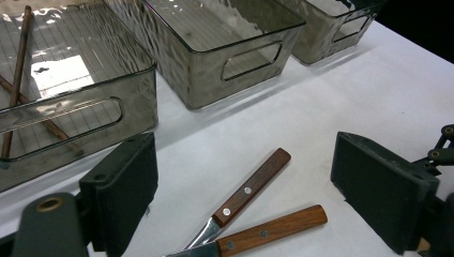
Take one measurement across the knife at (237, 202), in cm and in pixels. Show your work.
Physical span ≈ 1.4 cm
Endpoints: (231, 195), (243, 208)
Span in pixels = √((243 - 231)² + (208 - 195)²) = 18 px
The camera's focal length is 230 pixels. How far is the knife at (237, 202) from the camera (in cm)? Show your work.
Distance = focal length · physical span / span in pixels = 230 · 1.4 / 18 = 17.9 cm
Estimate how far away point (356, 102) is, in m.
0.313
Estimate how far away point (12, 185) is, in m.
0.175
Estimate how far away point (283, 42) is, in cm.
26.1
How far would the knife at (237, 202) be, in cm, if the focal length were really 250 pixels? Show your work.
Distance = focal length · physical span / span in pixels = 250 · 1.4 / 18 = 19.4 cm
